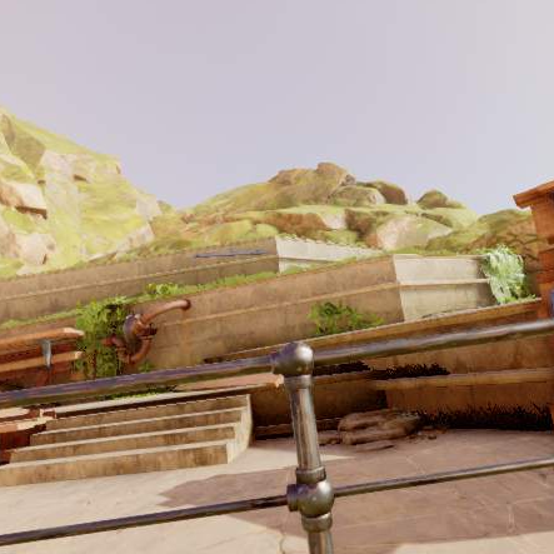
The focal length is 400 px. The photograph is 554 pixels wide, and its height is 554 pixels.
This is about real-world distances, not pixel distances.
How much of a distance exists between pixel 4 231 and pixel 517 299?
16793mm

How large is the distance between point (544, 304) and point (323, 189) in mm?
18501

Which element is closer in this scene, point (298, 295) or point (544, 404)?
point (544, 404)

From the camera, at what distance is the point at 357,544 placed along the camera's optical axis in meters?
2.10

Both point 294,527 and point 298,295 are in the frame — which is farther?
point 298,295

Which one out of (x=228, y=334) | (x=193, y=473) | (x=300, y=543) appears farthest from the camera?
(x=228, y=334)

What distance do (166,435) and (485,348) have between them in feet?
12.4

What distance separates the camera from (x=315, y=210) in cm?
1890

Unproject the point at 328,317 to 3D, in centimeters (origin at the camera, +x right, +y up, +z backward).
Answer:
(97, -73, -731)

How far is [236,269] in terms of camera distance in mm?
10463

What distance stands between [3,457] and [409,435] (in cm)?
543

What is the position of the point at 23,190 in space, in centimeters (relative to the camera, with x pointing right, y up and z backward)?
(-1003, 344, -1644)

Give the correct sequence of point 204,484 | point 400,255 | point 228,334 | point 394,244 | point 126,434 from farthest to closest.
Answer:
1. point 394,244
2. point 228,334
3. point 400,255
4. point 126,434
5. point 204,484

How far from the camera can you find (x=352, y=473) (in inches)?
131

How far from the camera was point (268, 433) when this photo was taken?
5.27 metres

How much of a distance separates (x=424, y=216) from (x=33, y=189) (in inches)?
668

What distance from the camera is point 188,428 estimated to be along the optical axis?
5.07m

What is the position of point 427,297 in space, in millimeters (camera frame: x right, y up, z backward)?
(2868, -378, -7450)

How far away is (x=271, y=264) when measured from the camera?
10.4 meters

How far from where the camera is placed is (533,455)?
3.06 meters

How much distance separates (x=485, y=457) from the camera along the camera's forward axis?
3206 millimetres

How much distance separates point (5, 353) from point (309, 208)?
13830 millimetres

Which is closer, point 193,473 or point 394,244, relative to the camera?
point 193,473
